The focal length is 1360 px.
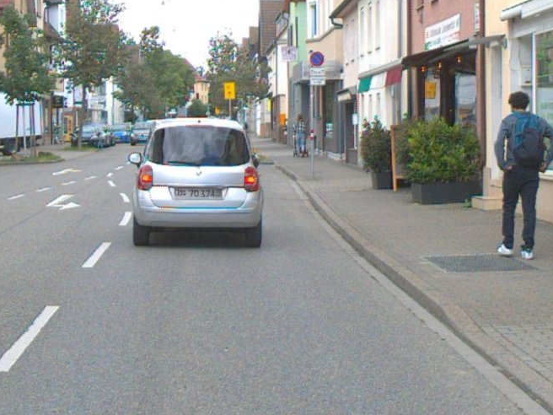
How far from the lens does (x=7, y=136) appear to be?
219 feet

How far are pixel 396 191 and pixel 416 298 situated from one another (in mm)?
16756

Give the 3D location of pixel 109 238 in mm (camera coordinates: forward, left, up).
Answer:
(18359, 2253, -391)

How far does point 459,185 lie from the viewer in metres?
24.1

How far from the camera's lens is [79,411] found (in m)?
7.34

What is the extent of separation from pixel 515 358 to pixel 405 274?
4.53 m

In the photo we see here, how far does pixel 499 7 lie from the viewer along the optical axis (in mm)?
22138

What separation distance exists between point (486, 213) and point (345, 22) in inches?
1108

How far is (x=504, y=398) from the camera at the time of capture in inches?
310

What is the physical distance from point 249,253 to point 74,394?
349 inches

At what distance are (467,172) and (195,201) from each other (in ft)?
28.7

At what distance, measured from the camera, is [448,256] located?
50.2 ft

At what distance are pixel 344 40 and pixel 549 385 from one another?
41.1 m

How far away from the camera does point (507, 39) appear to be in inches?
848

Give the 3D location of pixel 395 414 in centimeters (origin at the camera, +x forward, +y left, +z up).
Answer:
(740, -64, -105)

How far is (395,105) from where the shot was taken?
36196 mm

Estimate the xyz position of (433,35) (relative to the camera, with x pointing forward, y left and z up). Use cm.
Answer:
(2914, -337, 352)

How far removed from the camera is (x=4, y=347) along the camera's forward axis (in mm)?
9250
